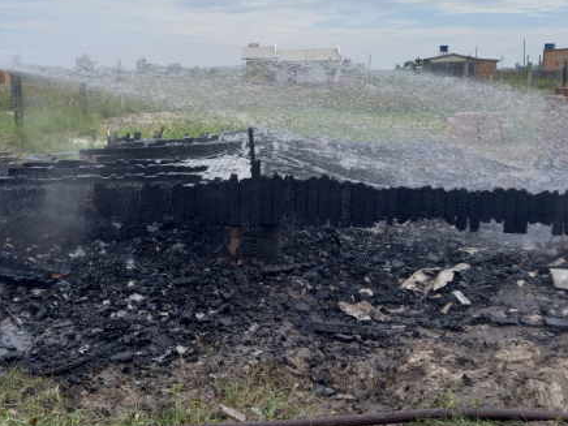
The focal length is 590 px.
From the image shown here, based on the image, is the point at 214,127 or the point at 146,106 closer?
the point at 214,127

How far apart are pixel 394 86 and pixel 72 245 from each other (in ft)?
39.6

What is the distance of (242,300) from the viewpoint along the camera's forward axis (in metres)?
5.12

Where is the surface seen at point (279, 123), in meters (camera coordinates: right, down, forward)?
(-0.13, -2.24, 14.72)

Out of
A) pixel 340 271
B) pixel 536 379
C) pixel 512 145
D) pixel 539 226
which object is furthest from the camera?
pixel 512 145

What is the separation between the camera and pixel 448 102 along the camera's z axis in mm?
20211

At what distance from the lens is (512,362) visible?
4.18m

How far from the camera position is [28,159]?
29.9ft

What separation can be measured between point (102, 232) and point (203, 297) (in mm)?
1873

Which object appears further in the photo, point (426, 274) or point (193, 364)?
point (426, 274)

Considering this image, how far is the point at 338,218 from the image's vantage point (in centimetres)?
589

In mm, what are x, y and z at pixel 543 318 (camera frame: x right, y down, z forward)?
(2030, 820, 5012)

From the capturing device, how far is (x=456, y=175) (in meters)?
10.1

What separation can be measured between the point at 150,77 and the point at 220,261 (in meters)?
6.33

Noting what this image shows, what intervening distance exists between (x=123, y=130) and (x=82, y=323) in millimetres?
10466

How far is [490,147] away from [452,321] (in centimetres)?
987

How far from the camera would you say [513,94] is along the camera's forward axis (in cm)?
2044

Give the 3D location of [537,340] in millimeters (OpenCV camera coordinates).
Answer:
(1834, 921, 4651)

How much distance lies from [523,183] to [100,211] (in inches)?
261

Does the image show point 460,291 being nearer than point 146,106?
Yes

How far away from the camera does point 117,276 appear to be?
5.48 metres

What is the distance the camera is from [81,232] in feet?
21.0

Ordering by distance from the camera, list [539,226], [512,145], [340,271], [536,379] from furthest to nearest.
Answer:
[512,145]
[539,226]
[340,271]
[536,379]
